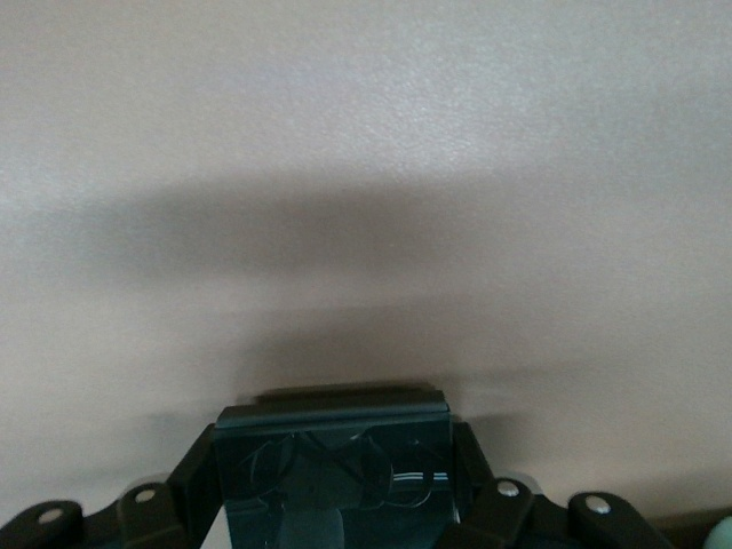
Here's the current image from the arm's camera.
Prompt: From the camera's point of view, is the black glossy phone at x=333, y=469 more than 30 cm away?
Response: No.

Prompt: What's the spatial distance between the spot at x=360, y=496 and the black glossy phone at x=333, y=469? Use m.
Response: Estimated: 0.013 m.

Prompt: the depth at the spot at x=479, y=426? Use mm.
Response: Close to 153 mm.

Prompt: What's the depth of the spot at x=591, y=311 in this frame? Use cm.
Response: The depth is 14.1 cm.

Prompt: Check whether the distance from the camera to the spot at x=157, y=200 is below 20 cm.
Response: Yes.

